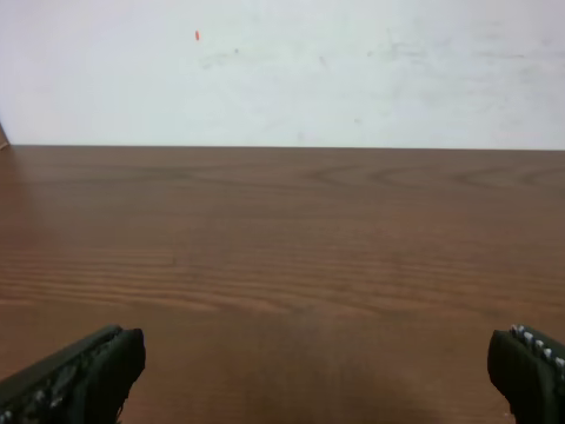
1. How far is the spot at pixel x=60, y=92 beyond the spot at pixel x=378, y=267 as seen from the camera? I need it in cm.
27.0 cm.
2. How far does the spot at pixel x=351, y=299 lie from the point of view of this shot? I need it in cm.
32.7 cm.
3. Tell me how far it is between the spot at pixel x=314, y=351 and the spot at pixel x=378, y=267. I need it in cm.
11.2 cm.
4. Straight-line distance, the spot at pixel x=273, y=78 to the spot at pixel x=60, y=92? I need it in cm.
33.9 cm.
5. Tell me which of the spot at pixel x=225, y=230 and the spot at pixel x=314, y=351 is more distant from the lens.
The spot at pixel x=225, y=230.
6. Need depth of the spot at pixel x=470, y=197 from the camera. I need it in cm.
45.7 cm.
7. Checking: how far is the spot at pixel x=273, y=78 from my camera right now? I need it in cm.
56.7 cm.
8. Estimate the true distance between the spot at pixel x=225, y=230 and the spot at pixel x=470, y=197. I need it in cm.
30.0 cm.
